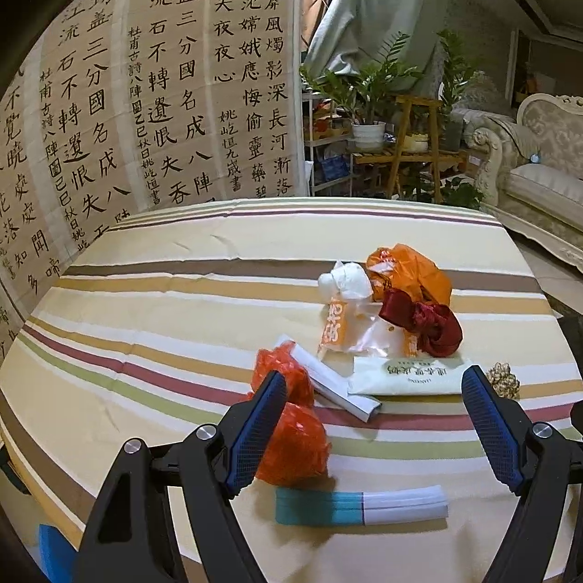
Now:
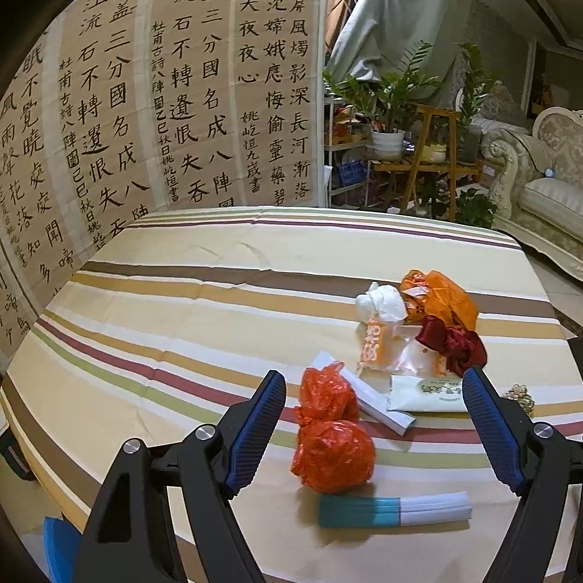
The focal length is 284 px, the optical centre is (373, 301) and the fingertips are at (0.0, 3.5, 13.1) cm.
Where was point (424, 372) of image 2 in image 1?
[392, 353]
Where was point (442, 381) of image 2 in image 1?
[411, 361]
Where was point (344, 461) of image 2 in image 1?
[287, 449]
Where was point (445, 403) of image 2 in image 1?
[414, 385]
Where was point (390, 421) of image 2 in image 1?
[352, 406]
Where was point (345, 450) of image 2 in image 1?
[288, 437]
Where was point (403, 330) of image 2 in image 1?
[368, 308]
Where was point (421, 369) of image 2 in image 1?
[388, 349]
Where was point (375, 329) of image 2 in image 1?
[336, 308]
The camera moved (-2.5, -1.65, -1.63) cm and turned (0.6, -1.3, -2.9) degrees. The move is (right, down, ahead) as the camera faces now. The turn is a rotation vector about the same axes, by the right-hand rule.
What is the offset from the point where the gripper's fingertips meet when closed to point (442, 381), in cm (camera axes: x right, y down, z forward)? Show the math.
Same point in image 1: (411, 361)
Lens distortion: too large to triangulate
Depth ≈ 21.1 cm
Right of the camera ≈ 5.4 cm
Down from the camera ≈ 6.2 cm
Offset = (right, down, depth) - fingertips = (5.4, 6.2, 21.1) - (0.0, 3.5, 13.1) = (5.4, 2.7, 8.0) cm
Between the fingers? no
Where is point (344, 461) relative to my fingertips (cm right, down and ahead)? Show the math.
Same point in image 1: (287, 449)
Lens distortion: too large to triangulate
Depth ≈ 13.4 cm
Right of the camera ≈ -1.5 cm
Down from the camera ≈ 8.6 cm
Offset = (right, down, depth) - fingertips = (-1.5, 8.6, 13.4) - (0.0, 3.5, 13.1) = (-1.5, 5.1, 0.3) cm
Between the fingers? no
